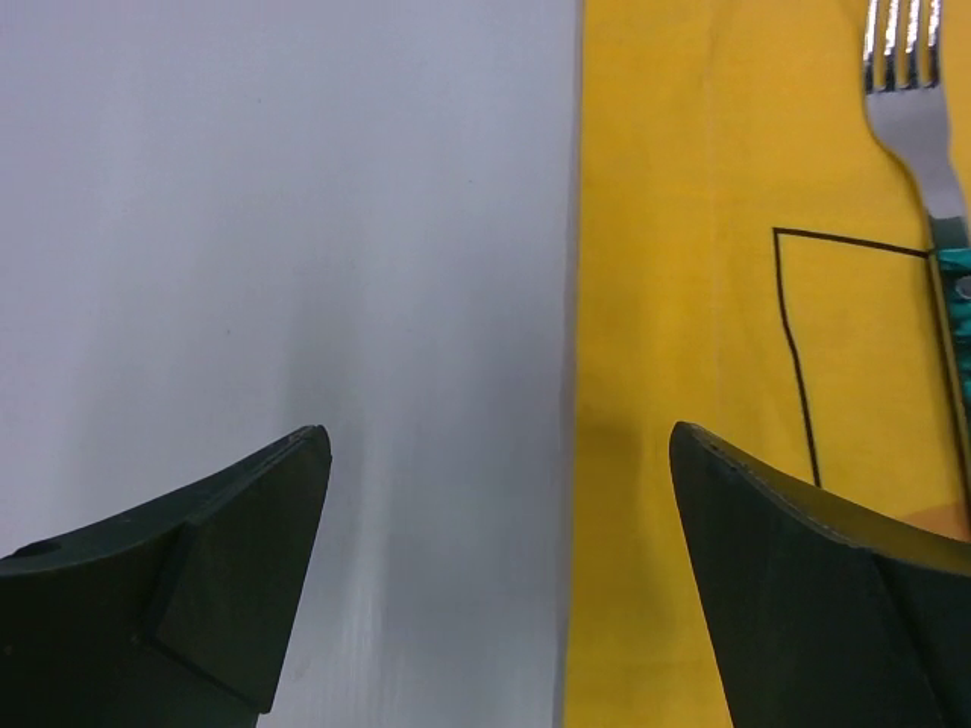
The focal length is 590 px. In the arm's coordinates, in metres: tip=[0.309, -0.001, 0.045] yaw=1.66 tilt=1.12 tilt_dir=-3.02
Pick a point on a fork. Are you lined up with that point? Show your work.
Fork: at (911, 91)
Where the gripper would land if lowered vertically: (505, 452)
Error right in the picture ≈ 0.129 m
Error up in the picture ≈ 0.111 m
Picture right, in the arm's axes = (cos(yaw), sin(yaw)) = (cos(1.66), sin(1.66)) = (-0.089, 0.996)
Picture up, in the arm's axes = (-sin(yaw), cos(yaw)) = (-0.996, -0.089)
Move = error right × picture right + error up × picture up = 0.129 × (-0.089, 0.996) + 0.111 × (-0.996, -0.089) = (-0.122, 0.119) m
Target = tip + move = (0.309, -0.001) + (-0.122, 0.119) = (0.187, 0.118) m
Distance to move = √((-0.122)² + 0.119²) = 0.170 m
Lined up (within 0.02 m)? 0.170 ≥ 0.02, so no
